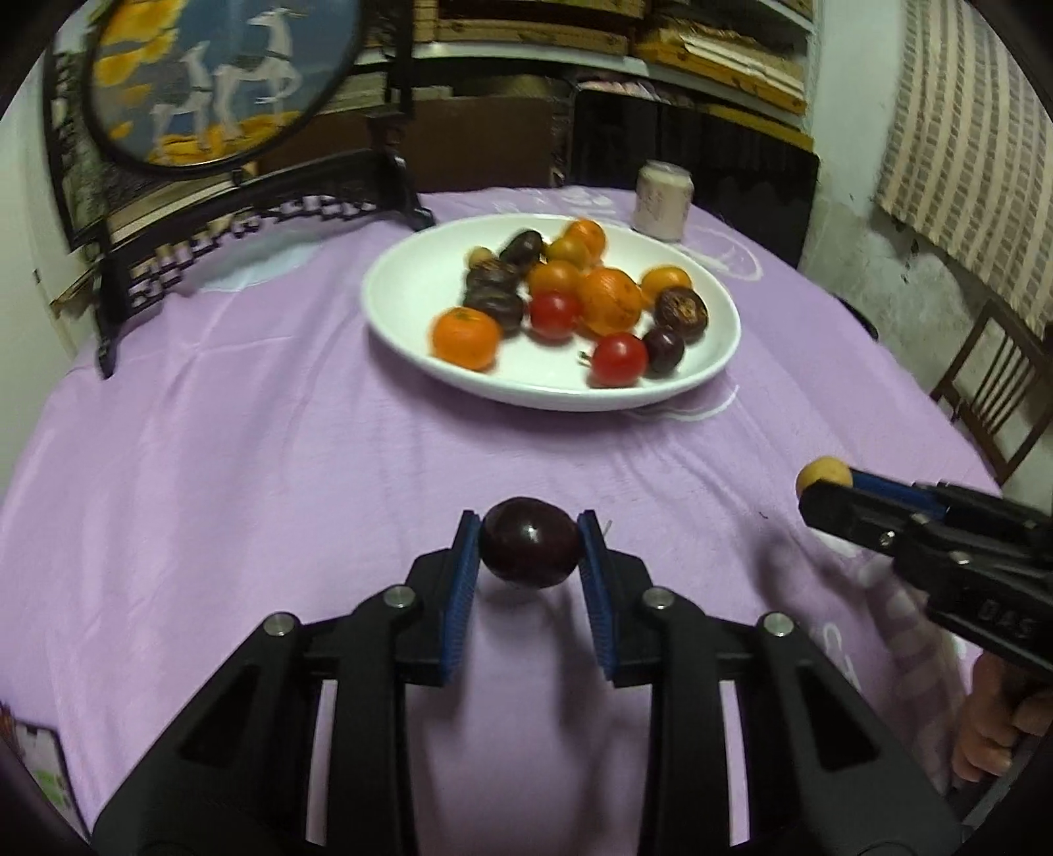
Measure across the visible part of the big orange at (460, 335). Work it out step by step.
Physical size ≈ 3.6 cm
Opposite edges: (432, 326), (496, 348)
Apparent size = √((496 − 432)² + (348 − 326)²) = 68 px
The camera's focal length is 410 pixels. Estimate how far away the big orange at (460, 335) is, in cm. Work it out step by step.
Distance = focal length × physical size ÷ apparent size = 410 × 3.6 ÷ 68 = 21.7 cm
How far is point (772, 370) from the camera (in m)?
0.255
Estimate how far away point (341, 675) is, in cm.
5.4
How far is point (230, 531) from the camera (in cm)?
14.5
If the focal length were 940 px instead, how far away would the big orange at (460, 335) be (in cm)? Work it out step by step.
Distance = focal length × physical size ÷ apparent size = 940 × 3.6 ÷ 68 = 49.8 cm
